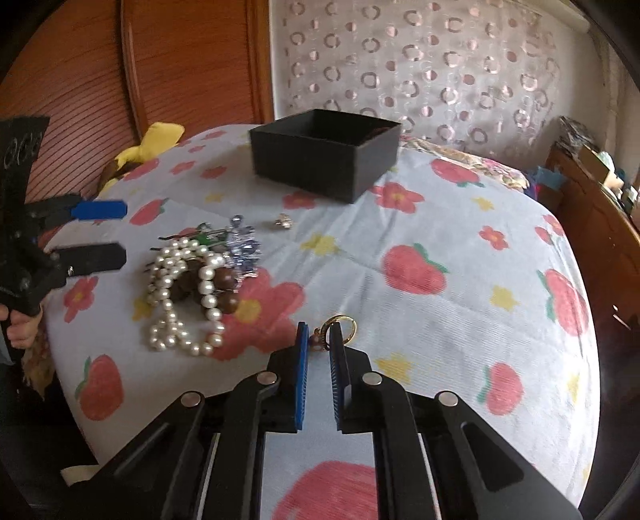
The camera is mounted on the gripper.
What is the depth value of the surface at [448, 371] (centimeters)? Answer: ~11.7 centimeters
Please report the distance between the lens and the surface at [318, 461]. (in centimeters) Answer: ~8.9 centimeters
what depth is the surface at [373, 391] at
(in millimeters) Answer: ~73 millimeters
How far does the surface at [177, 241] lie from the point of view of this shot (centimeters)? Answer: ~14.8 centimeters
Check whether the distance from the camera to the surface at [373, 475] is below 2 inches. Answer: no
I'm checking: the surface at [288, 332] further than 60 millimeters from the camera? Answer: yes
